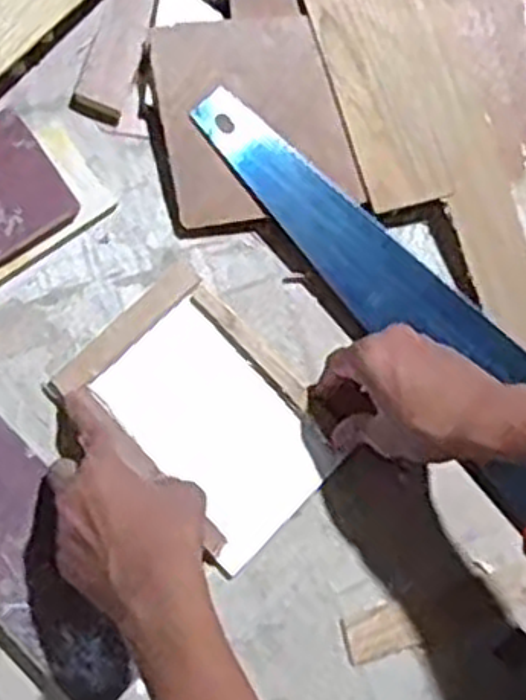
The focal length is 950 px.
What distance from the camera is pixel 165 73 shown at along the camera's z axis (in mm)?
694

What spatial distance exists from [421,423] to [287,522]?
144 millimetres

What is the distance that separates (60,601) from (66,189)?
282mm

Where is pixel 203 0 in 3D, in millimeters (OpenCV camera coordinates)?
(-46, -274, 717)

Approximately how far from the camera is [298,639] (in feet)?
2.243

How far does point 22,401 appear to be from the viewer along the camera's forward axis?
67.0 cm

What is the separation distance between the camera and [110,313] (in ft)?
2.277

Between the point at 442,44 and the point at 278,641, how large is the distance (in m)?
0.456

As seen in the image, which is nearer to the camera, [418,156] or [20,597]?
[20,597]

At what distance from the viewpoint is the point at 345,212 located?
712 millimetres

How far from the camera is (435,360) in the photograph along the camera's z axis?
61.1cm

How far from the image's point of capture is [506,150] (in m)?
0.732

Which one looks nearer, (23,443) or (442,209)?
(23,443)

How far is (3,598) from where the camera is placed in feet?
2.097

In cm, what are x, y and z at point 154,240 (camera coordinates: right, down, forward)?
(-8.2, -8.3, 70.9)

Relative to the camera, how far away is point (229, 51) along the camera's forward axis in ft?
2.294

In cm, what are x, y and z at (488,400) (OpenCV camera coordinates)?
(13.5, 2.9, 58.0)

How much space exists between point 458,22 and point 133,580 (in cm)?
48.0

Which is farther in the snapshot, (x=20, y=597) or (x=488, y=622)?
(x=488, y=622)

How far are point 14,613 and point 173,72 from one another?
0.396 metres

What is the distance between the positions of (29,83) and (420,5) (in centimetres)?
30.9
